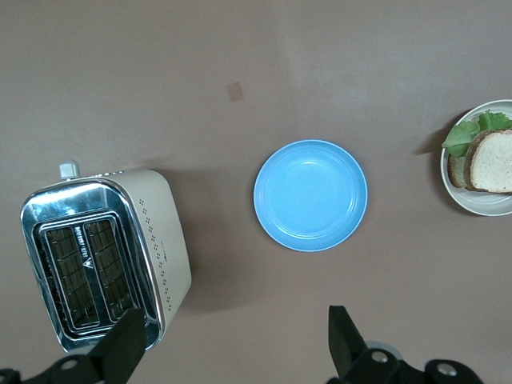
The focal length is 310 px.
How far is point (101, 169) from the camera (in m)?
0.567
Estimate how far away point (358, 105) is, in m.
0.543
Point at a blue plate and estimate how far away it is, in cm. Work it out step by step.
Pixel: (310, 188)
Edge pixels: (254, 195), (366, 195)
Size in the image = 366 - 254 = 112 px
True size ≈ 20.0 cm
Depth = focal length × true size / size in the image = 310 × 20.0 / 112 = 55.4 cm
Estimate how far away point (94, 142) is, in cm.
56.0
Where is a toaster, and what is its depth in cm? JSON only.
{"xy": [104, 234], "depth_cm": 42.3}
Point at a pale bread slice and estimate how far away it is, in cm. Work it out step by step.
Pixel: (488, 168)
Edge pixels: (488, 130), (488, 191)
Size in the image = 191 - 130 = 61 px
True size ≈ 10.3 cm
Depth = focal length × true size / size in the image = 310 × 10.3 / 61 = 52.3 cm
